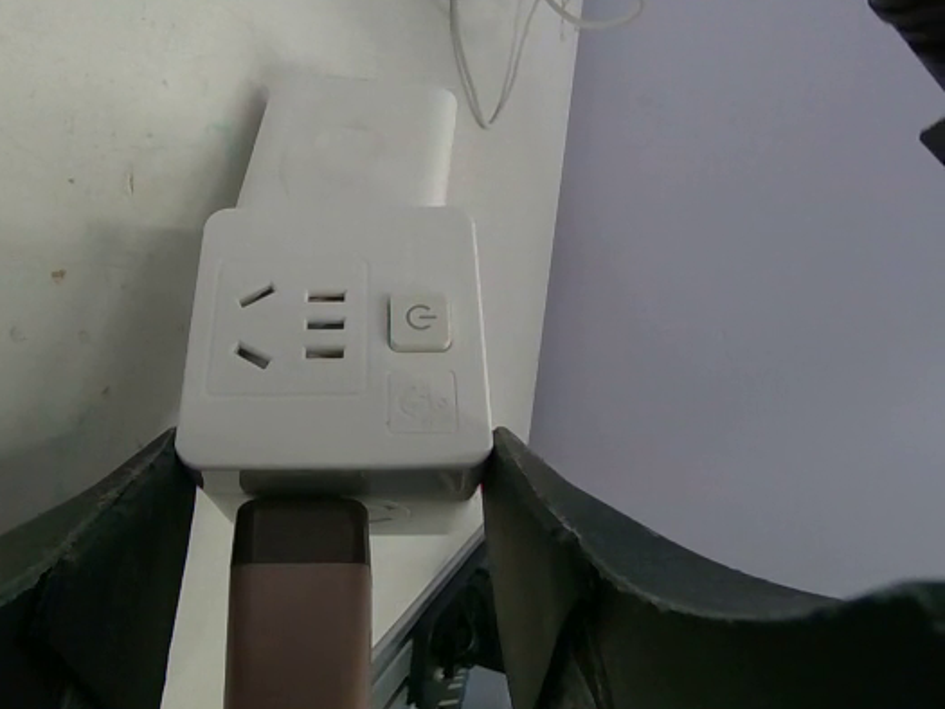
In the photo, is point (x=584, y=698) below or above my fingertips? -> Point (x=584, y=698) appears below the fingertips in the photo.
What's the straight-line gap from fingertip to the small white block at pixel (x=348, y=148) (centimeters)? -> 8.3 centimeters from the fingertips.
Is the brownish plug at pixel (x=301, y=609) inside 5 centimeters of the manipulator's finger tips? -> yes
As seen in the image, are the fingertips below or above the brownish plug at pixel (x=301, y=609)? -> In the image, the fingertips are above the brownish plug at pixel (x=301, y=609).
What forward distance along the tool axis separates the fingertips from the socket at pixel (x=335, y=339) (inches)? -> 0.4 inches.
